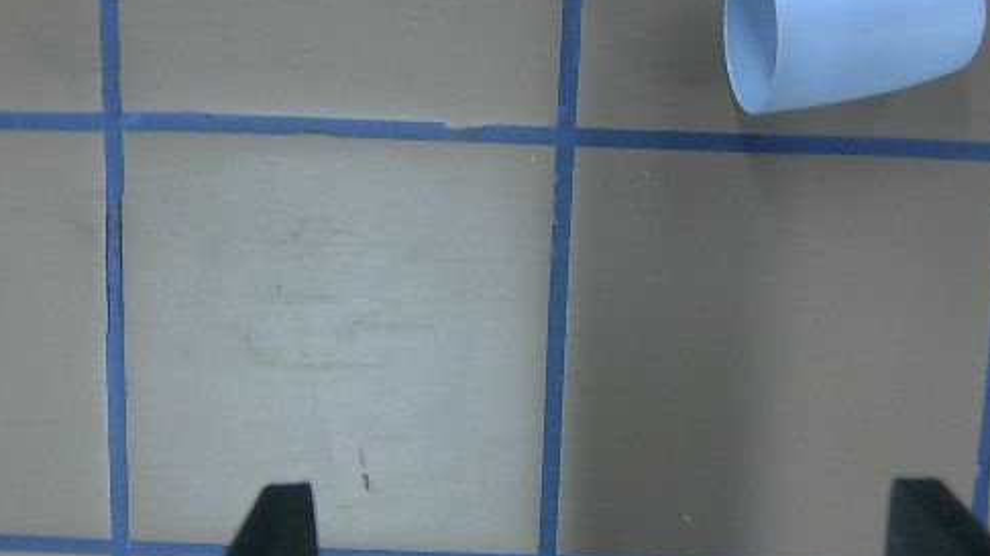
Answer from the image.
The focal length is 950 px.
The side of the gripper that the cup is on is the right.
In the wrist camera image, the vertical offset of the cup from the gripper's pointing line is 3.5 inches up.
